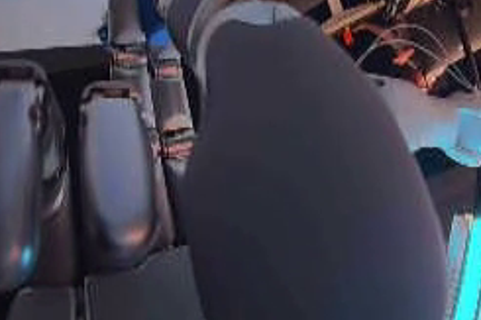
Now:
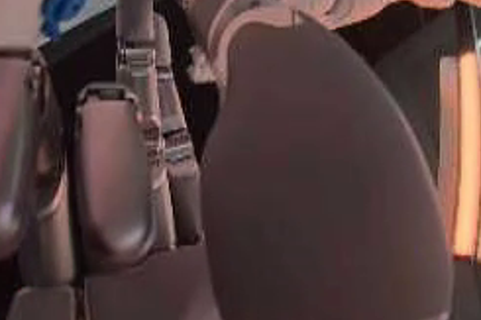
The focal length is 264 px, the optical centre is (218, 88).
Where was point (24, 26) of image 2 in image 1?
[86, 21]
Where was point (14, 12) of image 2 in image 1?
[84, 4]
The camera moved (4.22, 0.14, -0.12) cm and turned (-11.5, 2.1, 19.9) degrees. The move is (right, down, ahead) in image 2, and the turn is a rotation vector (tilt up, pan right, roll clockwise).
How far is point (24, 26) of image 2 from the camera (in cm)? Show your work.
In image 1: (86, 21)
Lens distortion: too large to triangulate
Estimated depth ~ 22.8 cm
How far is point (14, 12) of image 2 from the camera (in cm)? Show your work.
In image 1: (84, 4)
Lens distortion: too large to triangulate
Estimated depth ~ 19.8 cm
